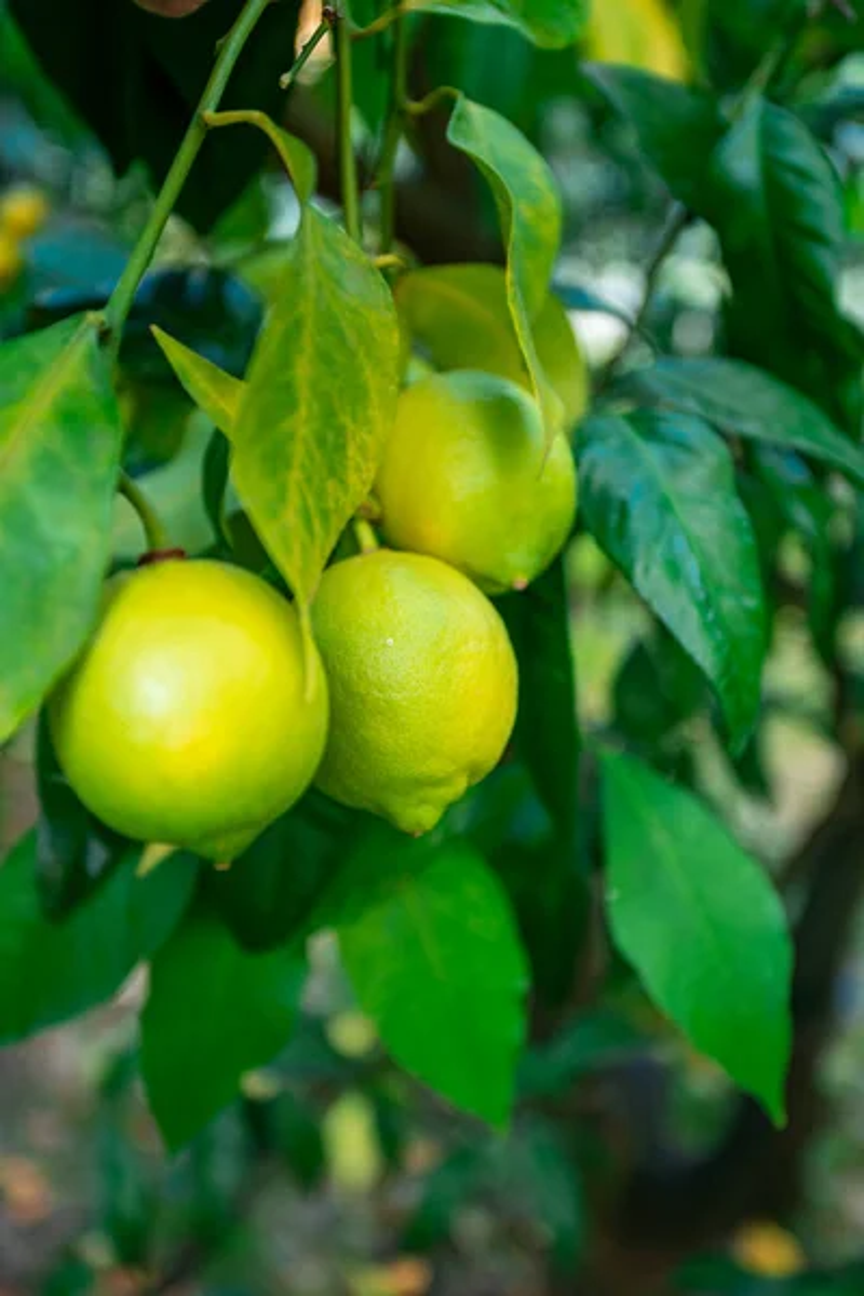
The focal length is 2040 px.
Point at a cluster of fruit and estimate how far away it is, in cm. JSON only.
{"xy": [370, 653], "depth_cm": 52.1}
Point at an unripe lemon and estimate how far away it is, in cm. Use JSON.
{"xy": [193, 709], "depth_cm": 47.2}
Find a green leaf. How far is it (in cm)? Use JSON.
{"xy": [316, 402], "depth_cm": 45.4}
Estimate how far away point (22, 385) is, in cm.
46.5
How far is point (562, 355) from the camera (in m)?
0.613
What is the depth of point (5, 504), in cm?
45.1
